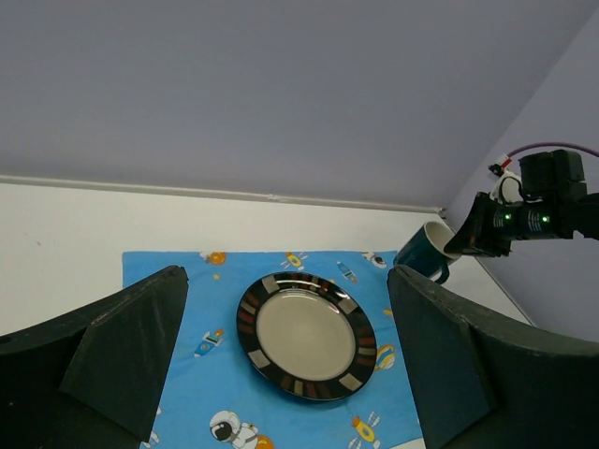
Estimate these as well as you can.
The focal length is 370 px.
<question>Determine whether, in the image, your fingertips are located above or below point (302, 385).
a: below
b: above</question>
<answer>b</answer>
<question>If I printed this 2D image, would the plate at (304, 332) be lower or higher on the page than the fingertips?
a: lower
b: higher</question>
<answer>a</answer>
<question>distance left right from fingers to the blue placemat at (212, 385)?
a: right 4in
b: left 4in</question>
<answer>b</answer>
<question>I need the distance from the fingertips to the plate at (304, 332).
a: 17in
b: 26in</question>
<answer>a</answer>
